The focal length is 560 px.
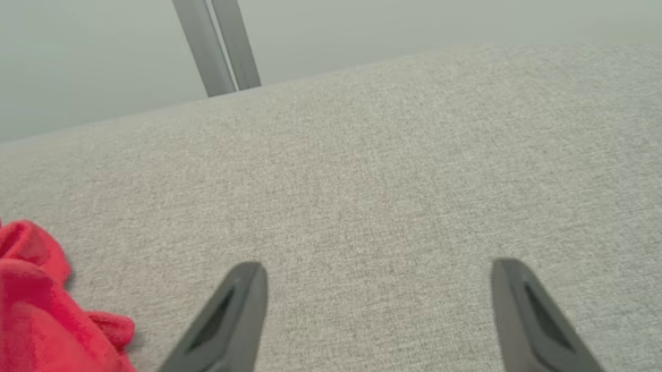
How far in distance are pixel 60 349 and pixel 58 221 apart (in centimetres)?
15.9

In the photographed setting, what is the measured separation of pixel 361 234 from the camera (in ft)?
0.84

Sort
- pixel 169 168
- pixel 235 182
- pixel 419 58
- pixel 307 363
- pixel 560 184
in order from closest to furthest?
pixel 307 363 → pixel 560 184 → pixel 235 182 → pixel 169 168 → pixel 419 58

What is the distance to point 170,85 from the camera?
0.76m

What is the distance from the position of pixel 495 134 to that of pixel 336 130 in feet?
0.31

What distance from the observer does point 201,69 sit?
2.473 feet

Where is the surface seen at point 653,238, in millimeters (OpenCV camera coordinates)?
(135, 22, 225)

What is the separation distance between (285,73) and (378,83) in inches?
14.78

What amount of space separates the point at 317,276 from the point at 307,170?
88mm

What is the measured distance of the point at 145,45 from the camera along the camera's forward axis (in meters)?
0.73

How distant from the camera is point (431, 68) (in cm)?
41.9

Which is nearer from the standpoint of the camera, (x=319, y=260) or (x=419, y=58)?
(x=319, y=260)

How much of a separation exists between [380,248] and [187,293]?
8.7 centimetres

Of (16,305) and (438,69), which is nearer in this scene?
(16,305)

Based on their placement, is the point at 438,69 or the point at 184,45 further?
the point at 184,45

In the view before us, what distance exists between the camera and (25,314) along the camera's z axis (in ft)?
0.59

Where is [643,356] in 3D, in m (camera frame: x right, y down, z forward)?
(0.107, 0.058, 0.181)

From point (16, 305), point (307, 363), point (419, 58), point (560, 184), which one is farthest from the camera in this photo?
point (419, 58)

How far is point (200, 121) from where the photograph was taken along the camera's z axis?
40.5 cm

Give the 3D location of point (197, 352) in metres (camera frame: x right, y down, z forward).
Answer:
(-0.020, 0.025, 0.084)

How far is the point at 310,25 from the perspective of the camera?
28.91 inches

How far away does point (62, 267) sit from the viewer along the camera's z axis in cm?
26.2

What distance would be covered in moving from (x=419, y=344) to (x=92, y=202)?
0.702ft
